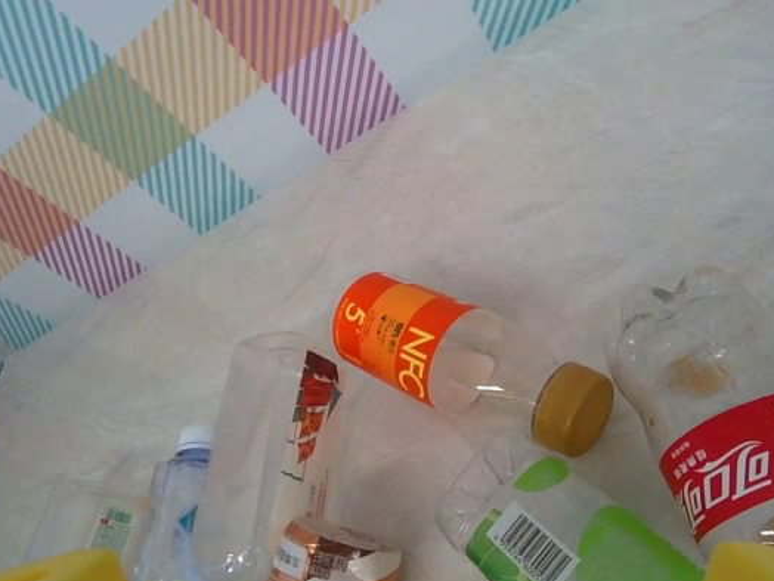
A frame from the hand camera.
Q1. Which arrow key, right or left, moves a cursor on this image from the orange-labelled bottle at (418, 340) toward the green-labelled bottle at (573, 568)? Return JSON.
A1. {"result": "right"}

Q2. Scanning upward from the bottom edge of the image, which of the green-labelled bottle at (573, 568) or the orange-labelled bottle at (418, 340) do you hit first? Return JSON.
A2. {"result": "the green-labelled bottle"}

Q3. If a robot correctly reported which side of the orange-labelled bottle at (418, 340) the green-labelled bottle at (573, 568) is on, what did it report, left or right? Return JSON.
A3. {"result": "right"}

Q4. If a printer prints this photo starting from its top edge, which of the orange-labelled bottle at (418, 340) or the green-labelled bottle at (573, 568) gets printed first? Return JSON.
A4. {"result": "the orange-labelled bottle"}

